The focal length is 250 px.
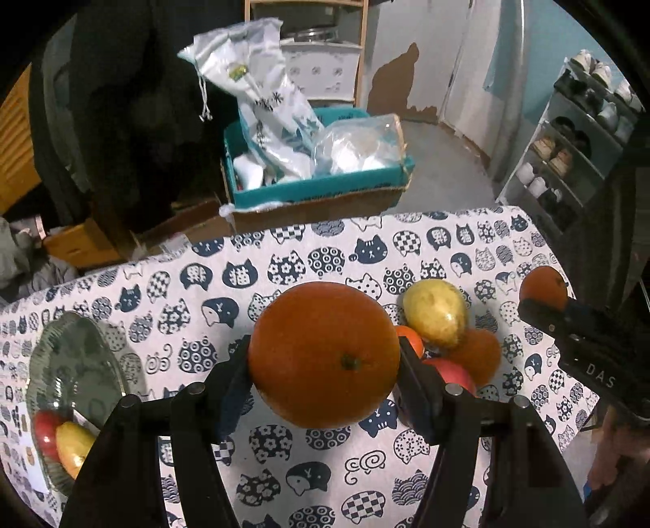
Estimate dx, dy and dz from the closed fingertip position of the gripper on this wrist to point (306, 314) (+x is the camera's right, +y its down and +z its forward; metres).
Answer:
(-0.006, -0.021, -0.043)

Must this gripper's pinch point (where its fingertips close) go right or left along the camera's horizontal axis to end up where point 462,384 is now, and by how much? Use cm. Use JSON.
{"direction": "right", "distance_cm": 11.3}

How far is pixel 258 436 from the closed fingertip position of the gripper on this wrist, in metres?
0.131

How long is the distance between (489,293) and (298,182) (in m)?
0.332

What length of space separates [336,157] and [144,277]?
1.218ft

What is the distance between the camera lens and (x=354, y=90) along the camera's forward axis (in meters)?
0.535

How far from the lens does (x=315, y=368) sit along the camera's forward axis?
0.079m

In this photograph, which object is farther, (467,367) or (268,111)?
(268,111)

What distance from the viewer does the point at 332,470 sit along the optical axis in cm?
17.2

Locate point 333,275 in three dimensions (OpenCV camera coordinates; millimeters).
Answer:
(11, 1, 275)

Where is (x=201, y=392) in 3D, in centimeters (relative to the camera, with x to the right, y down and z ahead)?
(-4.0, 3.9, 6.9)

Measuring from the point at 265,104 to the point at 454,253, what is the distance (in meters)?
0.371

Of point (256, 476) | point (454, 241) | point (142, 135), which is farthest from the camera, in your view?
point (142, 135)

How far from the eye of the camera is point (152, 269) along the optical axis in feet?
0.800

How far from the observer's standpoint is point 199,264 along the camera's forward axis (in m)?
0.250

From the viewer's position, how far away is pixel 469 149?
1308 mm

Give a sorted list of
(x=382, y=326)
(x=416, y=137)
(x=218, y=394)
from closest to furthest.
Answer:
(x=218, y=394) < (x=382, y=326) < (x=416, y=137)

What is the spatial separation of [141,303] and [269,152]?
1.080ft

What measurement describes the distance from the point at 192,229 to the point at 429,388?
0.630 meters

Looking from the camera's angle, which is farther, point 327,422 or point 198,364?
point 198,364

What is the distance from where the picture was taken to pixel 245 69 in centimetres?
28.1

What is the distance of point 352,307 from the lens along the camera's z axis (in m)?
0.092

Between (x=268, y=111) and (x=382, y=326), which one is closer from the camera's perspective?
(x=382, y=326)

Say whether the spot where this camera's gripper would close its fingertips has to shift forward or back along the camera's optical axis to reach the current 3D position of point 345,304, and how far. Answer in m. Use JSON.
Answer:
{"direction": "back", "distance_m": 0.039}

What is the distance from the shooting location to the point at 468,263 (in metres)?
0.305

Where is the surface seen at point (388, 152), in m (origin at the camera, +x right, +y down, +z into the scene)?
(0.125, -0.236, 0.430)

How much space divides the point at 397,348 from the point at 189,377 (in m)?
0.189
